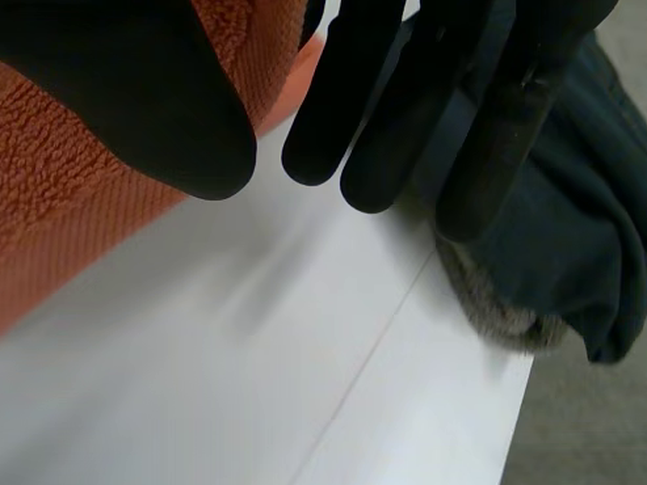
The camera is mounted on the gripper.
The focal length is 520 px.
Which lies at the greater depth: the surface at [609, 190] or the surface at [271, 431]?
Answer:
The surface at [609, 190] is more distant.
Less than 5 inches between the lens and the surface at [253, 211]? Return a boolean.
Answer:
false
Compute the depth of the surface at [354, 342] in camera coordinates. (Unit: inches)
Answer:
That's 10.0 inches.
